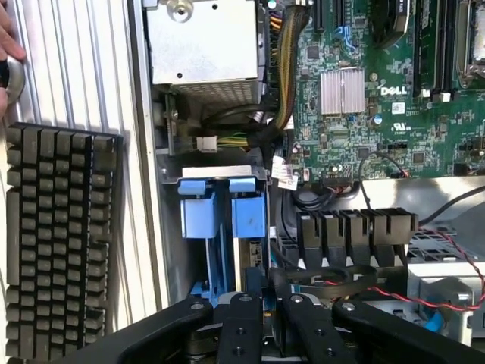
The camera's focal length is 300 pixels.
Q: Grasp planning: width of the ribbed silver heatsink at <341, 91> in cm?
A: 4.3 cm, roughly.
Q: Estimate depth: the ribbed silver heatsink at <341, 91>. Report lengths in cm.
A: Looks like 30.5 cm.
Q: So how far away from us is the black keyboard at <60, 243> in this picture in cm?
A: Looks like 34.1 cm.
